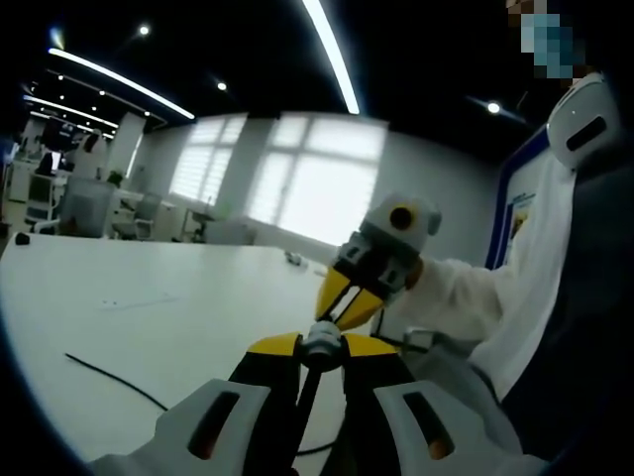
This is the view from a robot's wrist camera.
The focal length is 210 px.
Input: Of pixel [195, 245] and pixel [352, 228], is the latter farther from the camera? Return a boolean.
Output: True
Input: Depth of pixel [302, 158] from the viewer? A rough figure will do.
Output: 2.6 meters.
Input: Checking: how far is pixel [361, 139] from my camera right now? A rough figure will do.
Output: 2.4 meters.
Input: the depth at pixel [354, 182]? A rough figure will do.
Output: 2.4 meters.
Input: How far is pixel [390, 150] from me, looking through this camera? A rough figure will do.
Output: 2.3 meters.
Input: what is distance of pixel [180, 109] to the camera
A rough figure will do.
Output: 2.6 meters.
